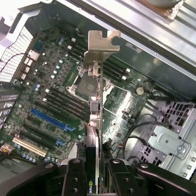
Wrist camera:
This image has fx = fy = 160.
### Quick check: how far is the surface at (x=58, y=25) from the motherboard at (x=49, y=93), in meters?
0.159 m

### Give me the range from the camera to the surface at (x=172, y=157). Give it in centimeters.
34.6 cm

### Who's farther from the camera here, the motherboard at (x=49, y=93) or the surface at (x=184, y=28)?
the surface at (x=184, y=28)

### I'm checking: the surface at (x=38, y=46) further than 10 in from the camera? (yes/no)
yes

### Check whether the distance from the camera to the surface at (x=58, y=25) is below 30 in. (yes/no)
yes

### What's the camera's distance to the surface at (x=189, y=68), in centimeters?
26.6 cm

